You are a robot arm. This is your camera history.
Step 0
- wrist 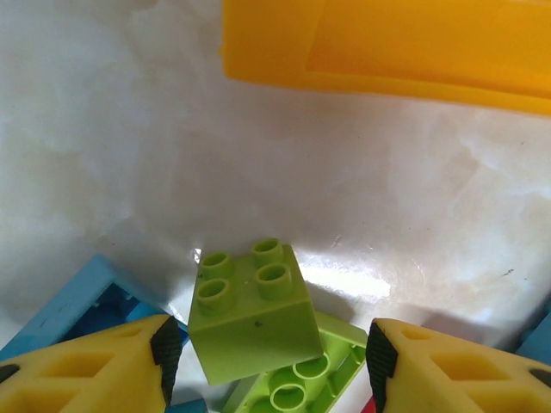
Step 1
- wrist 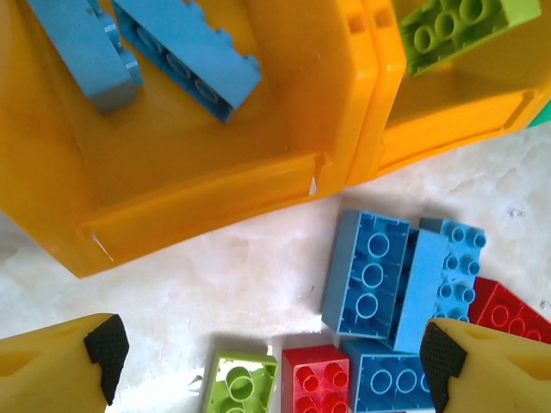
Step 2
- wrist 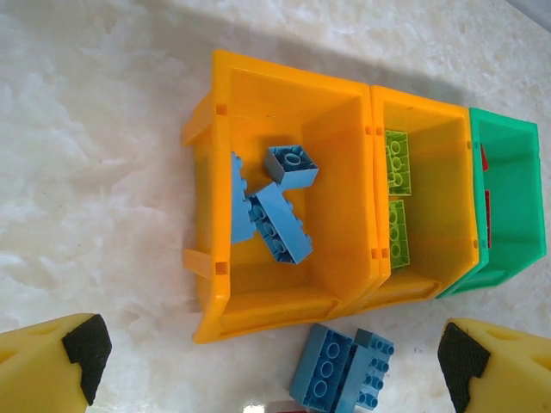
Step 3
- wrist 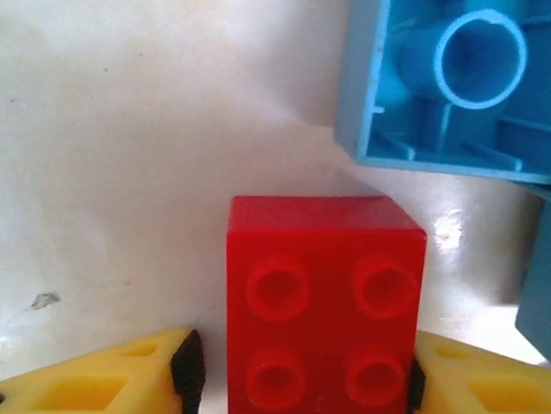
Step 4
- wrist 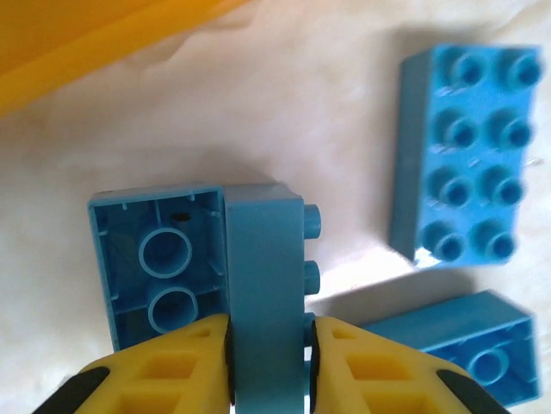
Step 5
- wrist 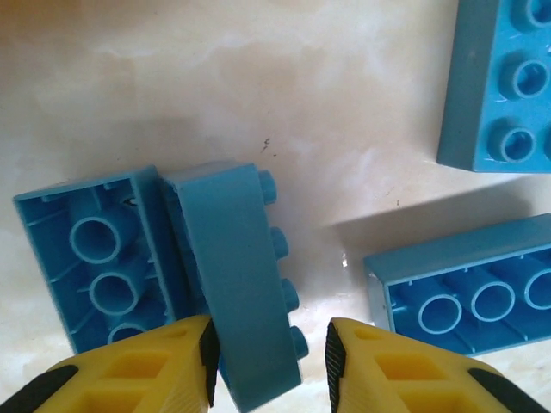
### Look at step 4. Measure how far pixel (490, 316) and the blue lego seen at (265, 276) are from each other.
Approximately 0.083m

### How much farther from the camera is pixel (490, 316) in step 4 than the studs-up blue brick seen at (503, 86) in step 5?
0.026m

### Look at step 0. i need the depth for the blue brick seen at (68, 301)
Approximately 0.095m

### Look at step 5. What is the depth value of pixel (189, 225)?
Approximately 0.075m

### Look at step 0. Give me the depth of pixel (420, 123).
Approximately 0.103m

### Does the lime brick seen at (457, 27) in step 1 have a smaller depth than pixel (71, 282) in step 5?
No

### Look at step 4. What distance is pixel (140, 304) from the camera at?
Approximately 0.099m

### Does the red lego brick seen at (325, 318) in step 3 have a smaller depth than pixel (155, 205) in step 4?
Yes

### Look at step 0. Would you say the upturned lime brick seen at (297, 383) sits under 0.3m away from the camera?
Yes

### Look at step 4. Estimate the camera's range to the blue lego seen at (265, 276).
Approximately 0.081m

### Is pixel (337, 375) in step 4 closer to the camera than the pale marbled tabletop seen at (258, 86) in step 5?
Yes

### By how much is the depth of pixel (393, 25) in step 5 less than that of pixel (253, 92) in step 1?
0.077m

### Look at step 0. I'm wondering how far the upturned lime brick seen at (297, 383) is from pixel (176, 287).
Approximately 0.054m

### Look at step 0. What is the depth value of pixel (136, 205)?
Approximately 0.102m

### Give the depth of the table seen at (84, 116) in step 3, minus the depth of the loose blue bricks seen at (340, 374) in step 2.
-0.205m

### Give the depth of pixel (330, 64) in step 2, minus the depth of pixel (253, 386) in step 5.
0.244m

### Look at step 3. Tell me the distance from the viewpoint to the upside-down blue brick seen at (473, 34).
Approximately 0.063m

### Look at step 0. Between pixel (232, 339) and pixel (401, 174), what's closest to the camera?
Pixel (232, 339)

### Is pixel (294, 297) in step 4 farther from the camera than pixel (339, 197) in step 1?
No

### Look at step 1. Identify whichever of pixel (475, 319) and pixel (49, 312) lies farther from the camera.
Pixel (475, 319)

